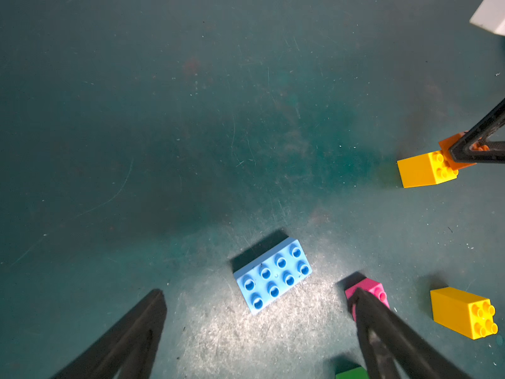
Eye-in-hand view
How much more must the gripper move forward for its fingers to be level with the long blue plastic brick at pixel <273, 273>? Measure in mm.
66 mm
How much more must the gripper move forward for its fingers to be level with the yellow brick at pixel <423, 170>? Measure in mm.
143 mm
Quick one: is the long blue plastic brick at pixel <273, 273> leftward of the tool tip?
no
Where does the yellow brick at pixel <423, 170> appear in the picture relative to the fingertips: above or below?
above
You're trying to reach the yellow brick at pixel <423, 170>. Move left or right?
right
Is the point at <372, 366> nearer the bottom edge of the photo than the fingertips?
yes
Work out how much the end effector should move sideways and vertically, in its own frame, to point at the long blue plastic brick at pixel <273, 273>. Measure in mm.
right 12 mm, then down 55 mm
